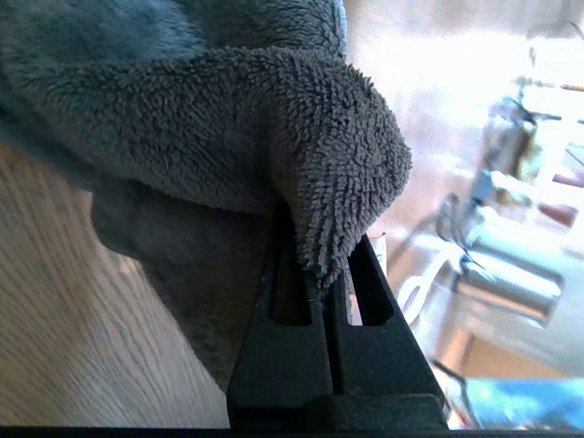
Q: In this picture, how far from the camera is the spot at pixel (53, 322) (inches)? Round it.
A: Around 10 inches
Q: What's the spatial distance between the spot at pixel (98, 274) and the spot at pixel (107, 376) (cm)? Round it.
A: Around 10 centimetres
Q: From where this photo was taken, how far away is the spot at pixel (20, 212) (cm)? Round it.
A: Around 23 centimetres
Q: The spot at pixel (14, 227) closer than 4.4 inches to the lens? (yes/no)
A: No
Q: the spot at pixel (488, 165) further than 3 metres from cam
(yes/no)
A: No
